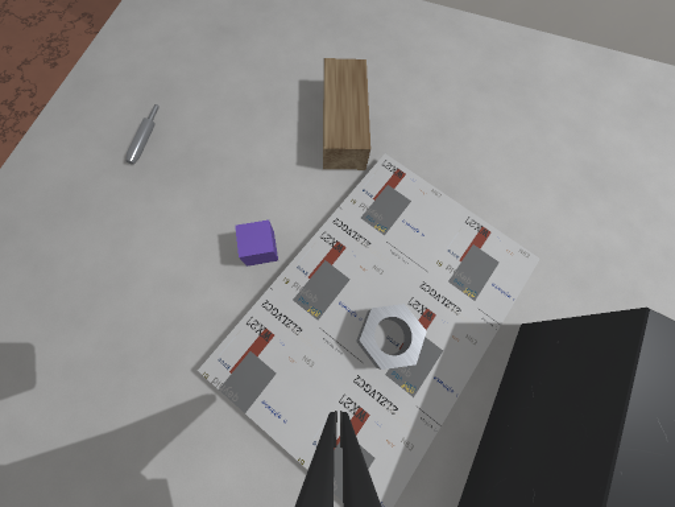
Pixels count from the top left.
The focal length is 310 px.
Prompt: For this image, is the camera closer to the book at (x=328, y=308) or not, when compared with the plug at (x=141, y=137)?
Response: Yep.

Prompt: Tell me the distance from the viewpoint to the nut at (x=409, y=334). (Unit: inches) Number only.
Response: 8.2

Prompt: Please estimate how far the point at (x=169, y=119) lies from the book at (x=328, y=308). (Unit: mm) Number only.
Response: 220

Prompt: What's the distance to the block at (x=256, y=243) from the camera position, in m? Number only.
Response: 0.223

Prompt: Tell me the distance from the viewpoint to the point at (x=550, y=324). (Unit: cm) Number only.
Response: 20.6

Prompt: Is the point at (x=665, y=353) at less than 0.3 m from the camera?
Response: Yep.

